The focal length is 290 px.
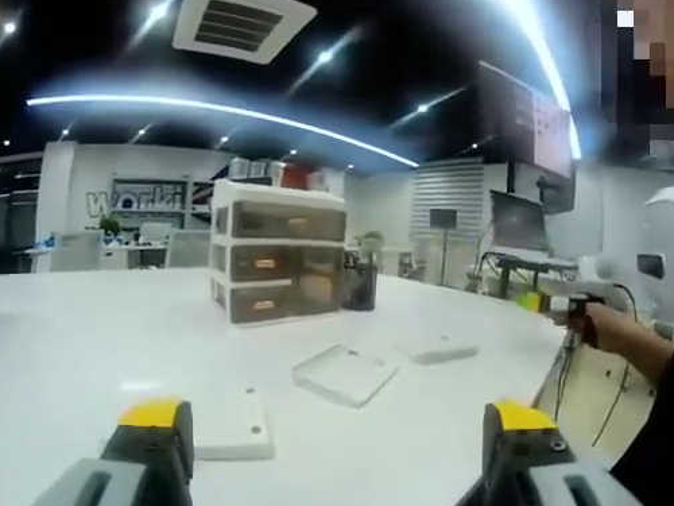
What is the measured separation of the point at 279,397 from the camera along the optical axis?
0.833 ft

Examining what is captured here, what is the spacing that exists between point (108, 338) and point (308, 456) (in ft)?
1.17

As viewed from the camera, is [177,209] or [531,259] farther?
[177,209]

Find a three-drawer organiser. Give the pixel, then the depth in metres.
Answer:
(275, 253), 0.471 metres

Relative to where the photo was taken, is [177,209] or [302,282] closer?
[302,282]

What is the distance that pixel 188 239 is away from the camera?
1954 mm

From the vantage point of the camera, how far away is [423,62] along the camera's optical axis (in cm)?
233.9

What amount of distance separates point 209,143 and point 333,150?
2.42m

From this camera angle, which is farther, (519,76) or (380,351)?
(519,76)

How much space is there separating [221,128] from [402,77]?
308.7 cm

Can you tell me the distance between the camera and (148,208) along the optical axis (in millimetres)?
4199

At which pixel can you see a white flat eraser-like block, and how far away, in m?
[233,424], 0.179 m

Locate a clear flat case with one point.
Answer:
[343,373]

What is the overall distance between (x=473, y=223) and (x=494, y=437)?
5.29 m

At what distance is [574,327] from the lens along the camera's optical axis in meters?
0.35

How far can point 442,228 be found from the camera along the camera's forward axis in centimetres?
506.7

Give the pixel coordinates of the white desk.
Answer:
[76,333]

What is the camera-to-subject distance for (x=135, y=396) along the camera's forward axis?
0.20 meters

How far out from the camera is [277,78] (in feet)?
9.32

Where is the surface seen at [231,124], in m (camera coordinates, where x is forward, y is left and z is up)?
(4.121, 1.734, 2.133)

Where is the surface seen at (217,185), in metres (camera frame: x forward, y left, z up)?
(0.522, 0.237, 0.137)

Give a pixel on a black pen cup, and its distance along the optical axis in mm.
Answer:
(359,286), 627 mm
